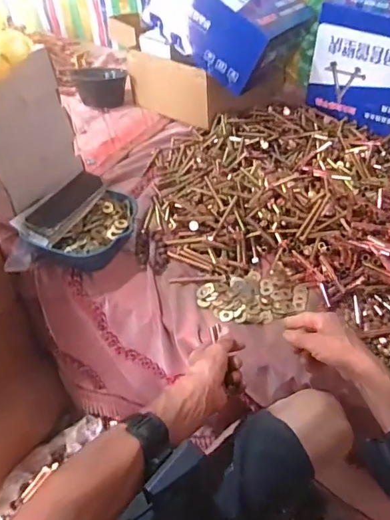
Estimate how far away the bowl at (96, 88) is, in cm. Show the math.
Endpoints: (71, 76), (127, 76)
Actual span: about 15.8 cm
Span in pixels = 127 - 71 = 56 px
Focal length: about 440 px
Distance = focal length * actual span / span in pixels = 440 * 15.8 / 56 = 124.1 cm
